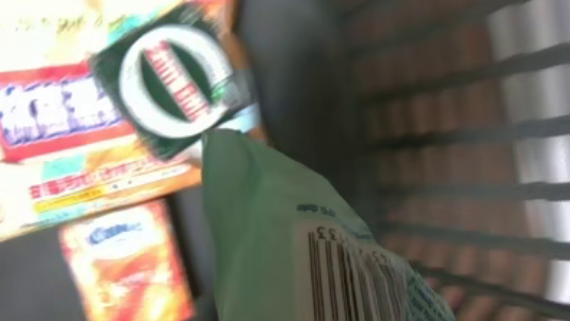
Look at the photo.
<question>How far into the scene is the spot at (527, 308), counting from the camera? I need it in cm. Format: JSON</question>
<answer>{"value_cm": 24.8}</answer>
<question>Would the spot at (311, 107) be farther from the viewpoint than the spot at (13, 97)? Format: JSON</question>
<answer>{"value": true}</answer>
<question>i need the depth for the spot at (98, 81)
I need it in cm. Format: JSON</question>
<answer>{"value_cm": 25.4}</answer>
